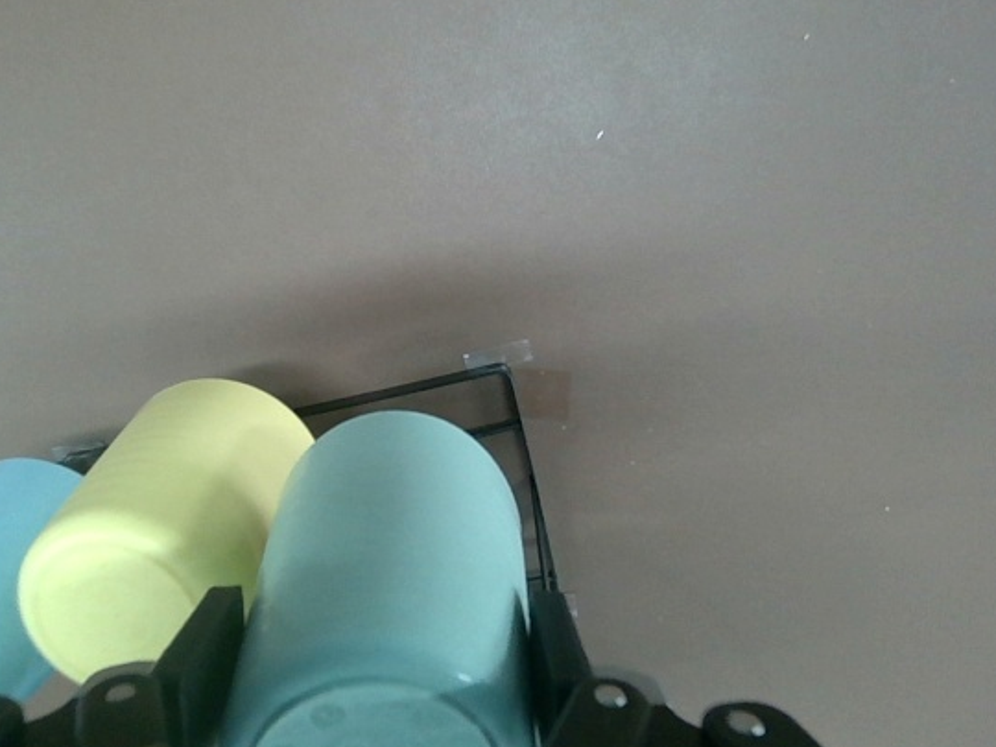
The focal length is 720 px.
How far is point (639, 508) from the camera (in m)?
0.341
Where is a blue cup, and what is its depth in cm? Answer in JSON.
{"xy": [382, 683], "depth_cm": 11.8}
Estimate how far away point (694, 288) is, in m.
0.314
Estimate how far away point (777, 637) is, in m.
0.353
